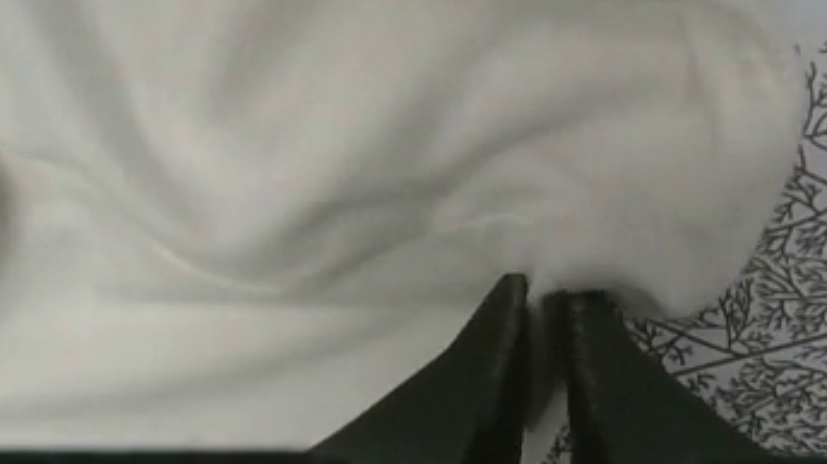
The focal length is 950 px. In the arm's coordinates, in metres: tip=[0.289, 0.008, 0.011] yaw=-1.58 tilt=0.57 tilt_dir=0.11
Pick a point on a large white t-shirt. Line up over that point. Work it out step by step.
Large white t-shirt: at (268, 68)
Where the gripper would land: (546, 287)
Offset right in the picture ≈ -0.042 m
Offset up in the picture ≈ 0.035 m
Picture right, in the arm's axes = (cos(yaw), sin(yaw)) = (cos(-1.58), sin(-1.58)) = (-0.009, -1.000)
Picture up, in the arm's axes = (-sin(yaw), cos(yaw)) = (1.000, -0.009)
Move = offset right × picture right + offset up × picture up = -0.042 × (-0.009, -1.000) + 0.035 × (1.000, -0.009) = (0.035, 0.042) m
Goal = tip + move = (0.289, 0.008) + (0.035, 0.042) = (0.324, 0.050) m
Length of the move = √(0.035² + 0.042²) = 0.055 m
Lined up already (within 0.02 m)? 0.055 ≥ 0.02, so no
